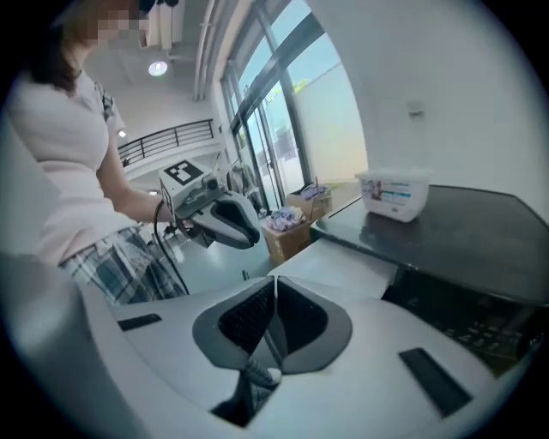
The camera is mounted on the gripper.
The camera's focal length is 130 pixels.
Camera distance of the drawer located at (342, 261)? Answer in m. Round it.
0.22 metres

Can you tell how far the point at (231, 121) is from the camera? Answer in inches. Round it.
115 inches

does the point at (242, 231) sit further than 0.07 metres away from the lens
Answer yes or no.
yes

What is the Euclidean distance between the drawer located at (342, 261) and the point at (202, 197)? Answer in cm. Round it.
27 centimetres

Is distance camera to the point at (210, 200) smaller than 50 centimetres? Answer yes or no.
yes

